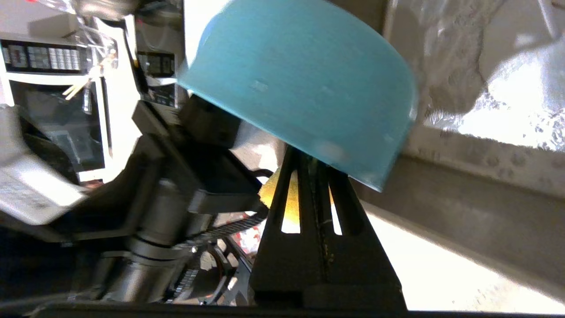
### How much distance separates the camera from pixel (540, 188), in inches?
Approximately 13 inches

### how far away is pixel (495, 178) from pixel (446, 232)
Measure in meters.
Approximately 0.19 meters

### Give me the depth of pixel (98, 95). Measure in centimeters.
Approximately 103 centimeters

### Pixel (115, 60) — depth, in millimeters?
Approximately 908 millimeters

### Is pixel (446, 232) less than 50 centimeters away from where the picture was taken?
Yes

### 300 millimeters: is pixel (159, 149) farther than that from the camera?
No

